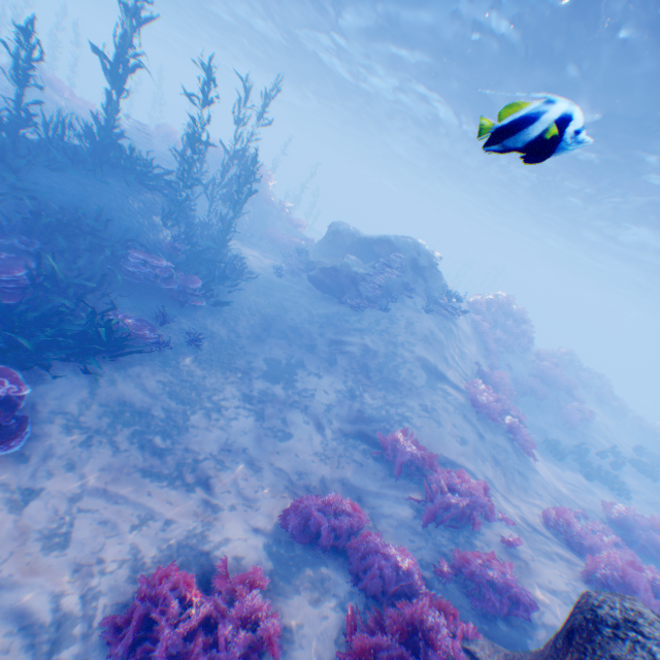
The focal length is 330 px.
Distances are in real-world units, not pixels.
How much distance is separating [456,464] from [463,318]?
946 centimetres

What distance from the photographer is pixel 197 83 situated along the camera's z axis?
6606 cm

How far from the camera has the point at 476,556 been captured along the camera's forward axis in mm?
6227

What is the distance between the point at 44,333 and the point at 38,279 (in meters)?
1.71

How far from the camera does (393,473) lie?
823 cm

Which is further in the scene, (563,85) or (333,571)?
(563,85)

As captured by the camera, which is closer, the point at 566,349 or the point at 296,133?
the point at 566,349

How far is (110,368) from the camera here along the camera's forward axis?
7.42m

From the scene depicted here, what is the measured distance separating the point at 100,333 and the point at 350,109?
32.7 m

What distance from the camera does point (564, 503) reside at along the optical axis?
1077 centimetres

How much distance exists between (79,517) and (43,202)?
7.83m

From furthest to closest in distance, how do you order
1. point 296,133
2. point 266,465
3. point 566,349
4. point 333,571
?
1. point 296,133
2. point 566,349
3. point 266,465
4. point 333,571

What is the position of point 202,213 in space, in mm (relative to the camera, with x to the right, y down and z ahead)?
(-7393, -6735, 19156)

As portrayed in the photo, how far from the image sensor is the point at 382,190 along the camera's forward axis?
77.4 metres

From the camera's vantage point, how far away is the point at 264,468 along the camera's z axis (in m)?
7.54

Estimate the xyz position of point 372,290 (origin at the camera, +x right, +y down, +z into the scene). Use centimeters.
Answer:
(175, -162, 1349)

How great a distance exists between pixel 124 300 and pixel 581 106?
763 inches

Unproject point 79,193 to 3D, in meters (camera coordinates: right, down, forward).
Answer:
(-6.93, -3.79, 9.15)

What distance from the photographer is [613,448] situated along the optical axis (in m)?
18.0

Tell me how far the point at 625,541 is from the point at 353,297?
11.9 meters

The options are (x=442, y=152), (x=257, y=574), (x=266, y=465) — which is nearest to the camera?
(x=257, y=574)

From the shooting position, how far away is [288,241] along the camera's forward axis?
21.1m

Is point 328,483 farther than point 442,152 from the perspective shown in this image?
No
